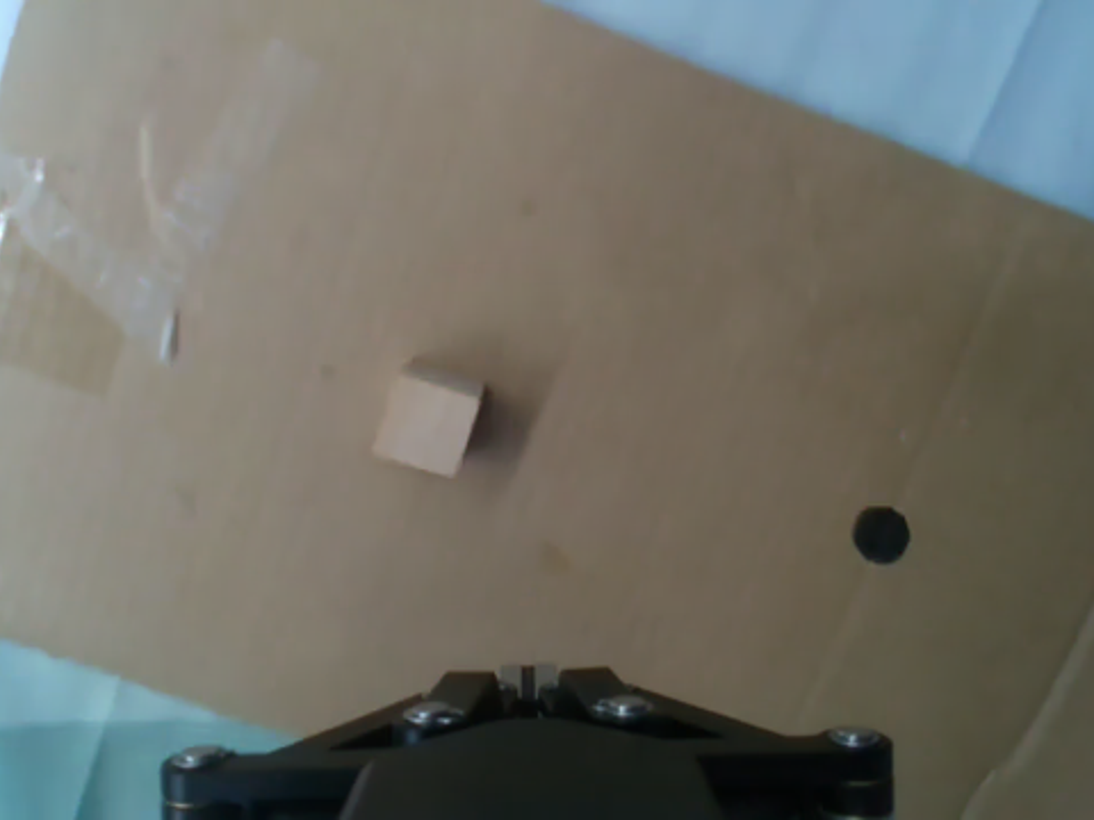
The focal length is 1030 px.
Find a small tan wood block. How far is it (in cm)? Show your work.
Location: (436, 397)
Edge pixels: (415, 465), (443, 371)
Apparent size = sqrt((443 - 415)**2 + (465 - 371)**2) = 98 px
Physical size ~ 3.5 cm
Distance from the camera = focal length * physical size / apparent size = 1030 * 3.5 / 98 = 36.8 cm
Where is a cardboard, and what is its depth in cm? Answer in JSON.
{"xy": [785, 331], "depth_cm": 36.7}
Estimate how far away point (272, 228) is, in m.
0.362
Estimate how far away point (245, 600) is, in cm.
39.5
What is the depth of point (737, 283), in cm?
36.4
